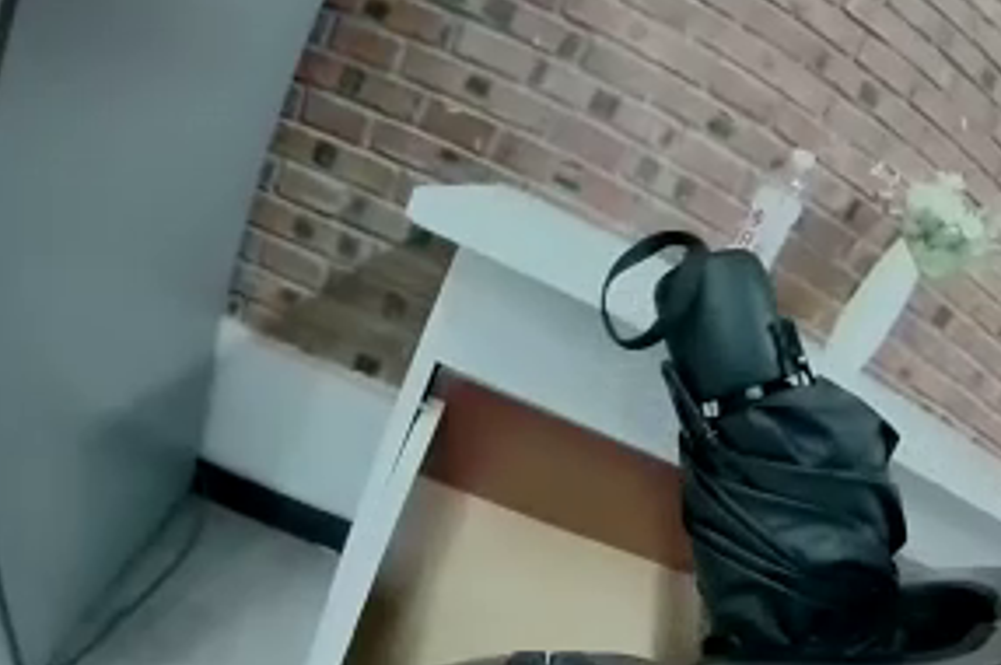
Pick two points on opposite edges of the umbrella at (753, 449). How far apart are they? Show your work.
True size ≈ 6.2 cm
Edge pixels: (679, 473), (873, 413)
Size in pixels = √((873 − 679)² + (473 − 413)²) = 203 px
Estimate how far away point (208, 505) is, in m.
0.884
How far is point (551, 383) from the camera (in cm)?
30.2
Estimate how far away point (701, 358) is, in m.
0.161
